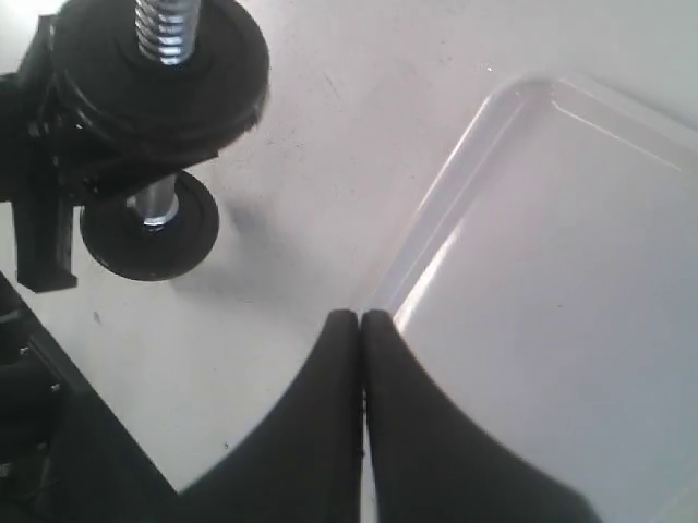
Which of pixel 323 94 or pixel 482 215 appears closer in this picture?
pixel 482 215

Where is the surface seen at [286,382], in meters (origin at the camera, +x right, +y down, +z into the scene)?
(-0.043, 0.100, 0.371)

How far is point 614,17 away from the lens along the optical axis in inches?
9.93

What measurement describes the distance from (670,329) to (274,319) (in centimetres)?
23.9

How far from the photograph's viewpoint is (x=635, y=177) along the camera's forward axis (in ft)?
0.80

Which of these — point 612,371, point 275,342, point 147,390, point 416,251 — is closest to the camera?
point 612,371

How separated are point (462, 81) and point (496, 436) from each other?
189mm

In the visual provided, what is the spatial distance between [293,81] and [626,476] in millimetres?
293

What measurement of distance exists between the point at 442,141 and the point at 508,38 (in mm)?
61

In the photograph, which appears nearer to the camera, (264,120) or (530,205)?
(530,205)

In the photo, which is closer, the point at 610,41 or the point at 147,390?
the point at 610,41

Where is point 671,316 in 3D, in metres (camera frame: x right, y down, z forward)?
(0.140, 0.034, 0.235)

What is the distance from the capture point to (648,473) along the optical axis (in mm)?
239

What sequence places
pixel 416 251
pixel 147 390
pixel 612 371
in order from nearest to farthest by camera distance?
pixel 612 371
pixel 416 251
pixel 147 390

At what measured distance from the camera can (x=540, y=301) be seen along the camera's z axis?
0.27m

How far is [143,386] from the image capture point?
478 millimetres

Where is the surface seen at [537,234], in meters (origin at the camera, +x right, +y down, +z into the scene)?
(0.094, -0.001, 0.269)

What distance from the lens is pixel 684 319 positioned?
9.14 inches

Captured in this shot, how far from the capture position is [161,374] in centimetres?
45.9

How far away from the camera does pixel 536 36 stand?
27.3 cm

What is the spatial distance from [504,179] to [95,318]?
0.42 metres

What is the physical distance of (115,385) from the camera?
1.667 ft
